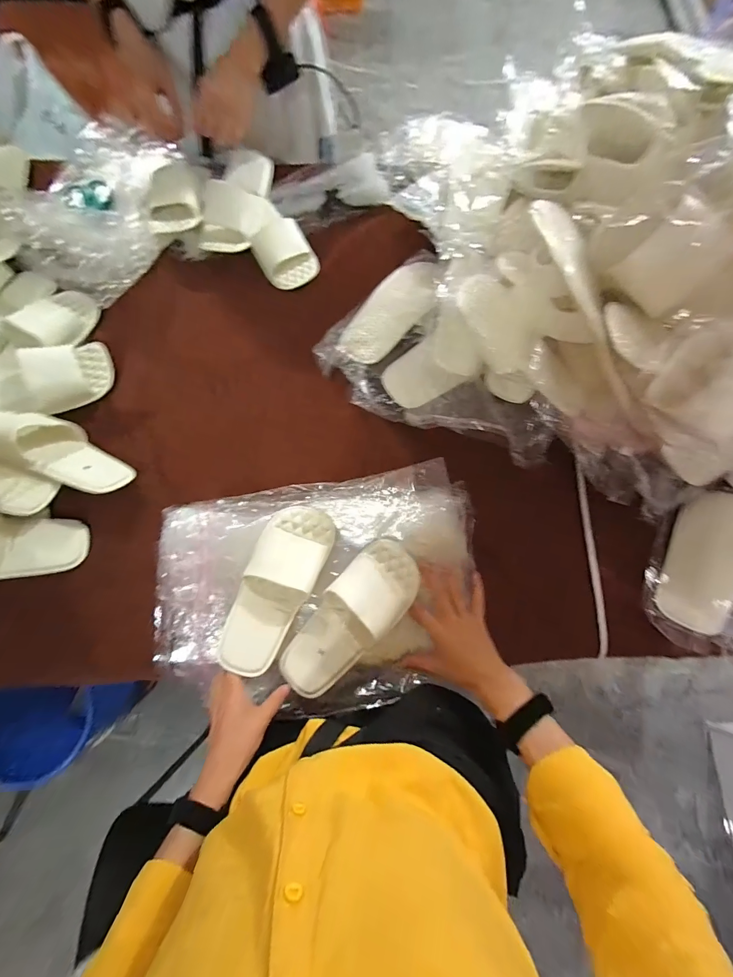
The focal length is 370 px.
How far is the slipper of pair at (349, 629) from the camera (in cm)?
49.7
